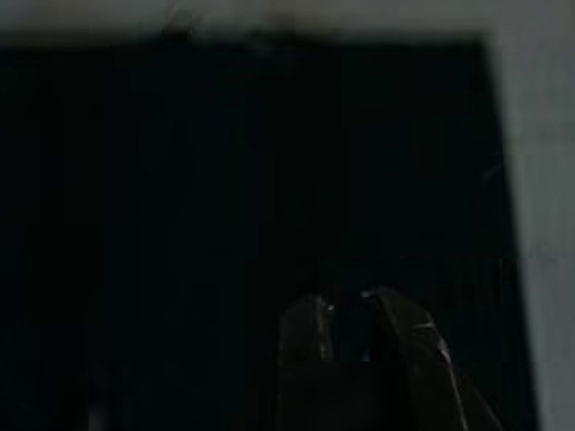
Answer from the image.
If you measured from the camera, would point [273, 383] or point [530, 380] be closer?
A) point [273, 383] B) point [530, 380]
A) point [273, 383]
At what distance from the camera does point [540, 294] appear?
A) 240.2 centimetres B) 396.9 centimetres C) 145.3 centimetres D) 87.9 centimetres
D) 87.9 centimetres
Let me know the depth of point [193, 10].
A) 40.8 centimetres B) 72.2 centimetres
B) 72.2 centimetres
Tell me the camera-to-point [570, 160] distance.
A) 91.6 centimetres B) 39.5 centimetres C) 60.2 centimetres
A) 91.6 centimetres
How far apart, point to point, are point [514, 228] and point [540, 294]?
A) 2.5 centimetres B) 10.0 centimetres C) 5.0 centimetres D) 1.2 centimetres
B) 10.0 centimetres
